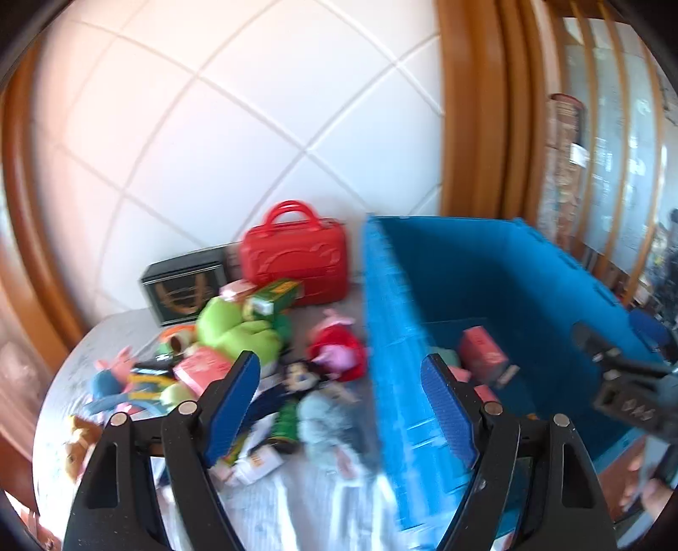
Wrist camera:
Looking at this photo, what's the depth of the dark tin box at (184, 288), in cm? ~65.0 centimetres
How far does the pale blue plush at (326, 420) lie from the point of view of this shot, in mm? ~378 millimetres
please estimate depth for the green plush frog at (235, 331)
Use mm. ~478 millimetres
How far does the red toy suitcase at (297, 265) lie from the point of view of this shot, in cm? ~66.3 centimetres
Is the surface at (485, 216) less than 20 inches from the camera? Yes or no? no
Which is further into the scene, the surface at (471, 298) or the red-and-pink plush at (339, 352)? the surface at (471, 298)
